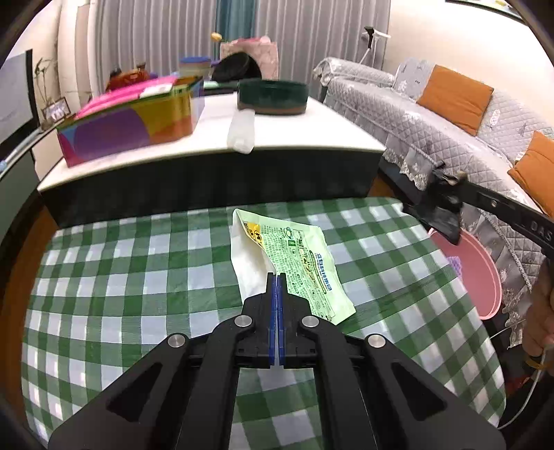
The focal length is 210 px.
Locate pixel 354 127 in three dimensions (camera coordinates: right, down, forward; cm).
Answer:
(14.7, -18.6, 35.6)

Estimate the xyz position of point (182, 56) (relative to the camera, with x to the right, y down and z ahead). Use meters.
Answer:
(-0.847, -1.508, 1.312)

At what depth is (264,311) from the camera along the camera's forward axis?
9.1 centimetres

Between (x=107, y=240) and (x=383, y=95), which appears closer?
(x=107, y=240)

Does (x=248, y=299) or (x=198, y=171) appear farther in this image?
(x=198, y=171)

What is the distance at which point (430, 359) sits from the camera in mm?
163

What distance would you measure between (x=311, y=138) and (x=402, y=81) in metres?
1.832

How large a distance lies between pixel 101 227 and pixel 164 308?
0.192 meters

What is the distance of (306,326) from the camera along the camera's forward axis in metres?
0.076

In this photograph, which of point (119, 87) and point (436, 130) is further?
point (436, 130)

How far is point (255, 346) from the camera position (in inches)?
2.73

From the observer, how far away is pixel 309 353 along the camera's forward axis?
65 millimetres

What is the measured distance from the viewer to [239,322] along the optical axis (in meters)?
0.077

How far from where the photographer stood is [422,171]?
2.354 ft

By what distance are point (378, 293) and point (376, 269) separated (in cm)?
3.6

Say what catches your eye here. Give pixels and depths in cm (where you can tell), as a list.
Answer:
- light green printed pouch (294, 255): 17.4 cm
- colourful box (132, 121): 21.1 cm
- green checked cloth (138, 277): 21.8 cm
- dark green bowl (273, 95): 33.1 cm
- pink basin (474, 273)
- white-topped table (284, 138): 27.6 cm

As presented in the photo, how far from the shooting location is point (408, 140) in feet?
2.505

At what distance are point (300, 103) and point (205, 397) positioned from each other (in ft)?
1.425
